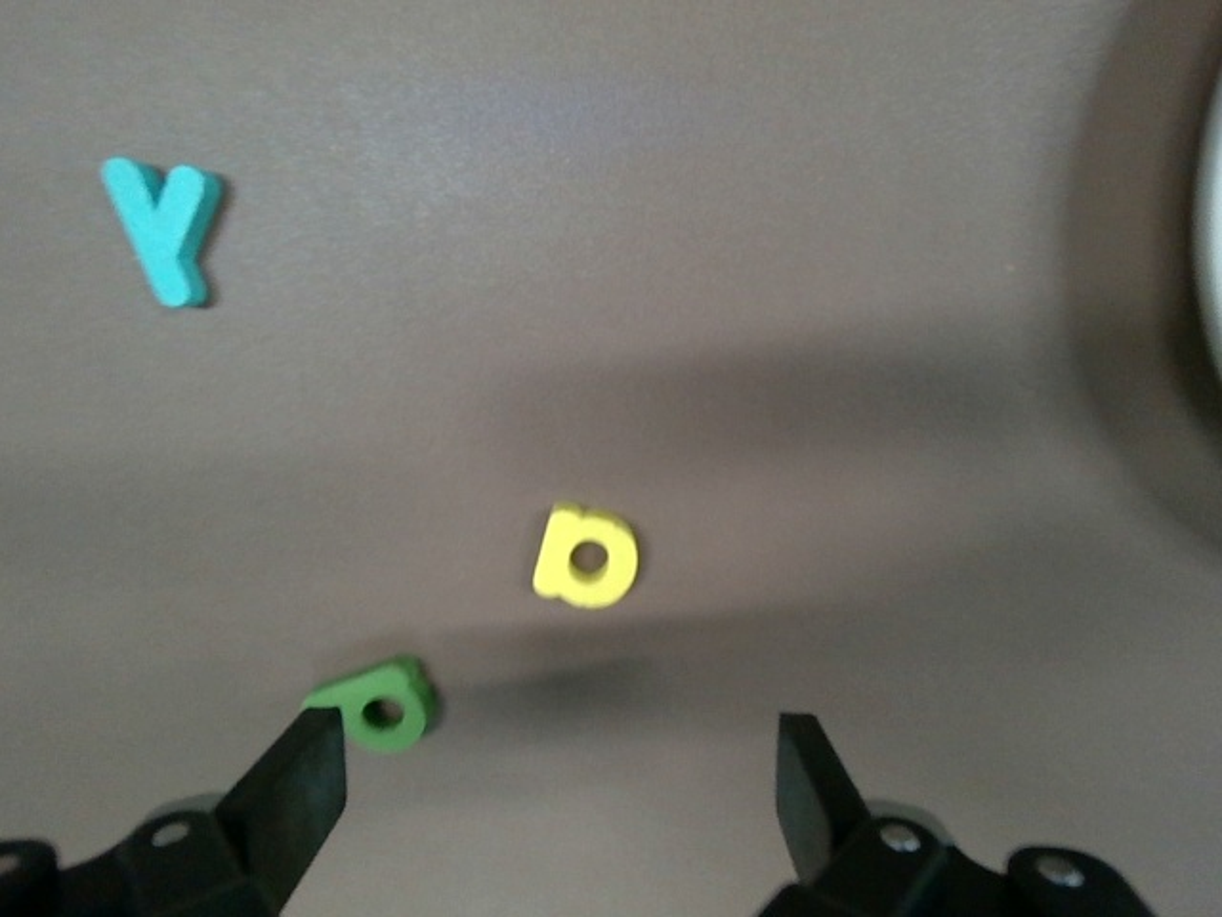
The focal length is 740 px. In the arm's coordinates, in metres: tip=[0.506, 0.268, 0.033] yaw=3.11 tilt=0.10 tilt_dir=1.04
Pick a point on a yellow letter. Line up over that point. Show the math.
Yellow letter: at (562, 581)
Spot straight below the gripper: (581, 650)
Error right in the image ≈ -0.004 m
Error up in the image ≈ 0.022 m
Image right, in the arm's axes = (cos(yaw), sin(yaw)) = (cos(3.11), sin(3.11)) = (-1.000, 0.032)
Image up, in the arm's axes = (-sin(yaw), cos(yaw)) = (-0.032, -1.000)
Move = error right × image right + error up × image up = -0.004 × (-1.000, 0.032) + 0.022 × (-0.032, -1.000) = (0.003, -0.022) m
Target = tip + move = (0.506, 0.268) + (0.003, -0.022) = (0.509, 0.246) m
Distance to move = √(0.003² + (-0.022)²) = 0.022 m
Lined up before moving (within 0.02 m)? 0.022 ≥ 0.02, so no
